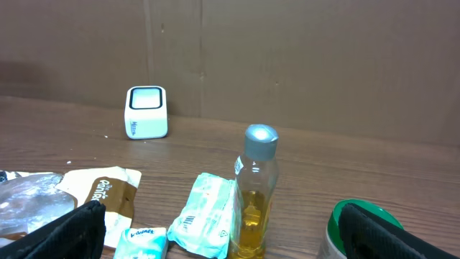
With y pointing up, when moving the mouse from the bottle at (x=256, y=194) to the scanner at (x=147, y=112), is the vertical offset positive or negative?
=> positive
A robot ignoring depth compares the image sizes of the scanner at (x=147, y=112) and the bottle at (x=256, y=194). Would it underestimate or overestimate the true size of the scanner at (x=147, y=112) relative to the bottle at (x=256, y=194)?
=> underestimate
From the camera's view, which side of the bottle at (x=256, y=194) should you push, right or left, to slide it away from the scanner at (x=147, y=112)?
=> left
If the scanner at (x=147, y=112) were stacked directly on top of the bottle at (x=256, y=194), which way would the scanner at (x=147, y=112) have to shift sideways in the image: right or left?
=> right
